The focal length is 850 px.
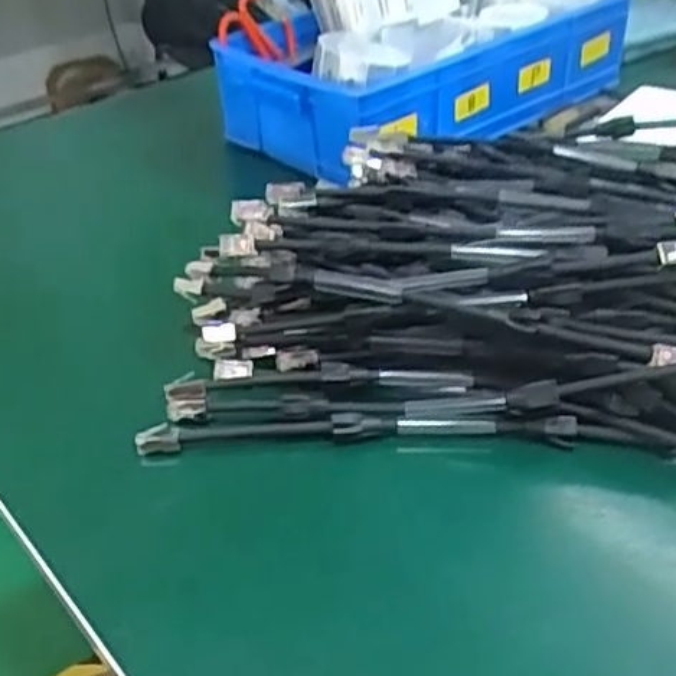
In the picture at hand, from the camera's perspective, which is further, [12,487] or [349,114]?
[12,487]

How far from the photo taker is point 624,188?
0.520 metres

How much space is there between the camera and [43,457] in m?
1.451

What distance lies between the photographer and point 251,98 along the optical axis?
761 mm

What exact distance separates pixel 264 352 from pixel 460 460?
0.448 ft

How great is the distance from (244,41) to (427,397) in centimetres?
47.6

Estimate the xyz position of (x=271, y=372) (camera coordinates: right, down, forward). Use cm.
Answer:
(-3.9, 2.0, 49.3)

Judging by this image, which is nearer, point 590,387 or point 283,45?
point 590,387

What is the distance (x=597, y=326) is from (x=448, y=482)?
11.2 cm

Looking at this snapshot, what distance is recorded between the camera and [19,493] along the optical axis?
148.7cm

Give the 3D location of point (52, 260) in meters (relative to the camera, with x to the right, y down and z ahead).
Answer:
(-0.414, -0.113, 1.233)

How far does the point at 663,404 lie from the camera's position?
433 millimetres

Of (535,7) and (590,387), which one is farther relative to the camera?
(535,7)

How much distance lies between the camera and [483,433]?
445mm

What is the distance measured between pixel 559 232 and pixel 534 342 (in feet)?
0.206

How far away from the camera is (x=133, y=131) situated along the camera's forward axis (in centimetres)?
99.2

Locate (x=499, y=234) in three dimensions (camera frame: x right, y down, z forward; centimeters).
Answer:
(8.9, -5.7, 47.0)

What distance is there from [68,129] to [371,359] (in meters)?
0.675

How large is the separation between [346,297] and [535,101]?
41.8 centimetres

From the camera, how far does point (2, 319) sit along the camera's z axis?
4.270ft

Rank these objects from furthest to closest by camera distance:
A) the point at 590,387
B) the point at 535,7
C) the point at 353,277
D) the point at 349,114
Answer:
the point at 535,7
the point at 349,114
the point at 353,277
the point at 590,387

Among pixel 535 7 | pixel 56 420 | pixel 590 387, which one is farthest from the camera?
pixel 56 420

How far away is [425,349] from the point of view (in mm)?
472
